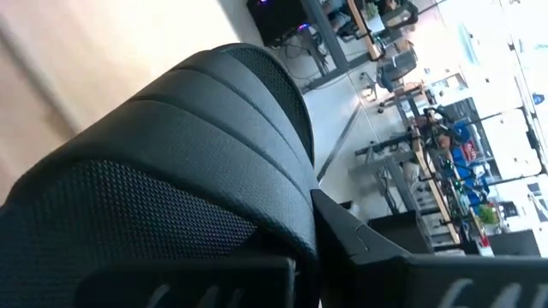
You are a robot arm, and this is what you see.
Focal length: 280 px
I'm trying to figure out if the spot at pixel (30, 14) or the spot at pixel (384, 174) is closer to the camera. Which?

spot at pixel (30, 14)

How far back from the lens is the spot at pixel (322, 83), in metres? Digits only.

3.3

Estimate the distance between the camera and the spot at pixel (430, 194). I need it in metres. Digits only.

3.5

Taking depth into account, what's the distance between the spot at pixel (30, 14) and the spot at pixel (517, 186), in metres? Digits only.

4.8

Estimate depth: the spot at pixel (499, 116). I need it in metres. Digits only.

3.9

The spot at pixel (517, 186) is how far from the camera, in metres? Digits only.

3.7

